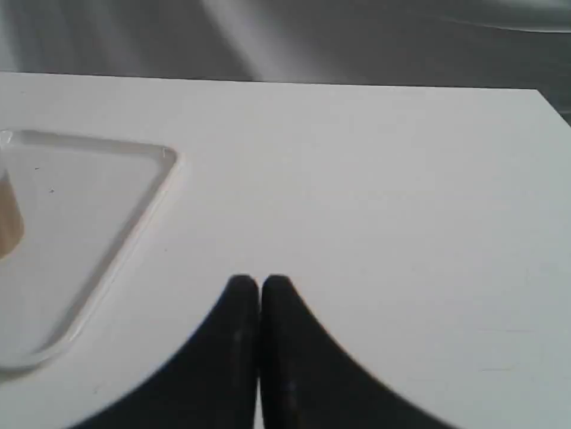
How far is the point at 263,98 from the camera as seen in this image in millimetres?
644

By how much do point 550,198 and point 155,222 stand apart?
1.178ft

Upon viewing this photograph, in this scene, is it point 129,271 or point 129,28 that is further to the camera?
point 129,28

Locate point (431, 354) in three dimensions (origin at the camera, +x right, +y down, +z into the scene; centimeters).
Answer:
(9.1, 8.7, 34.1)

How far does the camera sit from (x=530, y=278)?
0.411m

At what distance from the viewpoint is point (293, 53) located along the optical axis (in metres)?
1.114

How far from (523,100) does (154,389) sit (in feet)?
2.383

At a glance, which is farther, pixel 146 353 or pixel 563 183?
pixel 563 183

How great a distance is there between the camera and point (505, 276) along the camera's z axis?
41.1 centimetres

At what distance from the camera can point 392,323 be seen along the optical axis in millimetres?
360

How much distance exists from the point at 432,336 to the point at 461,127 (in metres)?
0.337

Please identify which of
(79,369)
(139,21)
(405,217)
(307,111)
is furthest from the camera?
(139,21)

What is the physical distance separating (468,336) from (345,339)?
82mm

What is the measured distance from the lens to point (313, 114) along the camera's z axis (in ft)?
2.026

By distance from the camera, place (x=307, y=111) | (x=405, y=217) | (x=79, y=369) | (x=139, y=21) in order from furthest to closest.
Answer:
1. (x=139, y=21)
2. (x=307, y=111)
3. (x=405, y=217)
4. (x=79, y=369)

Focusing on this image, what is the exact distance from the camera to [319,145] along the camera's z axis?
0.556 meters

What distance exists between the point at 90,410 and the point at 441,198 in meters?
0.343

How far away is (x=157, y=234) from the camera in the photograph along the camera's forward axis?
1.356 feet

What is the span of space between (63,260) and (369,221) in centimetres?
24.3

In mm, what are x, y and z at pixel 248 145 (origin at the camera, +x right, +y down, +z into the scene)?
(-38, -71, 543)

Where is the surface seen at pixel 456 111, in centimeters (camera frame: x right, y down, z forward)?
(20.6, -12.5, 65.8)

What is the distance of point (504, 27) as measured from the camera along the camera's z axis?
1077 mm

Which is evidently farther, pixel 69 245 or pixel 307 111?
pixel 307 111
